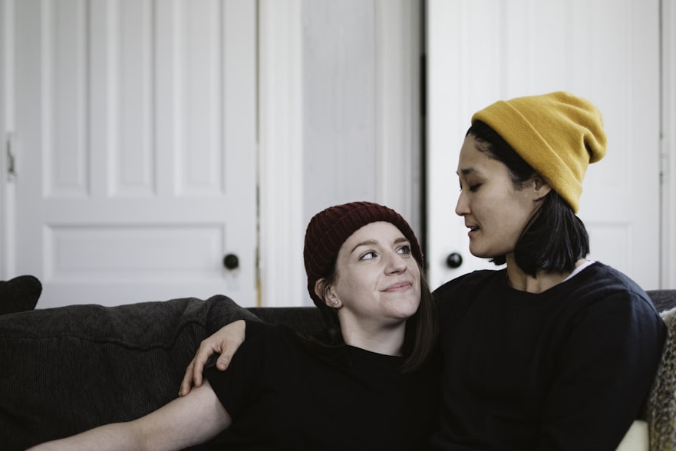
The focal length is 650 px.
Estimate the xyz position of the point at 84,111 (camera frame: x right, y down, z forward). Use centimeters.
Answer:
(-102, -46, 262)

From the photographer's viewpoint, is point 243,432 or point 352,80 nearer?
point 243,432

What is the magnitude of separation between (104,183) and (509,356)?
1898 mm

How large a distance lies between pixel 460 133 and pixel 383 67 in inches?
22.8

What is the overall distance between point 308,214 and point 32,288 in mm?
1429

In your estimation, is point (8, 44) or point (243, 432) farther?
point (8, 44)

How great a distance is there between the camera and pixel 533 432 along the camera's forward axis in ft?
3.85

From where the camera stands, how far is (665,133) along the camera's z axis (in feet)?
8.58

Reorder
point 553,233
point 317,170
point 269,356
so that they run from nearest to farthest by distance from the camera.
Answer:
point 553,233 → point 269,356 → point 317,170

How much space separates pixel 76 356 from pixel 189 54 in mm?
1483

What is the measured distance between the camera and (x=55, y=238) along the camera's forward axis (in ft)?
8.60

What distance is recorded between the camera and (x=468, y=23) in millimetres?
2575

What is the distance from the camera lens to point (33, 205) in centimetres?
261

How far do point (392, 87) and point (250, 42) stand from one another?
2.23 feet

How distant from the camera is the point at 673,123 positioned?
8.58ft

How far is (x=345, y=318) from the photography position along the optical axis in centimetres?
156

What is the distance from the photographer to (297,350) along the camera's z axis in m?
1.49

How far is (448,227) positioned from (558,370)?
142 cm

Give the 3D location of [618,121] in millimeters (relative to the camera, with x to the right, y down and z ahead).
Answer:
(1111, -412, 2591)

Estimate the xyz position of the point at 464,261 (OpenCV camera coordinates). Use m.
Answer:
(0.49, 0.14, 2.53)

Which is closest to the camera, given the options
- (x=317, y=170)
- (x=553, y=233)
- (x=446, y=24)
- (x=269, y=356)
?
(x=553, y=233)

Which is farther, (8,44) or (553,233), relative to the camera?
(8,44)

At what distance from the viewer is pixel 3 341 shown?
58.8 inches
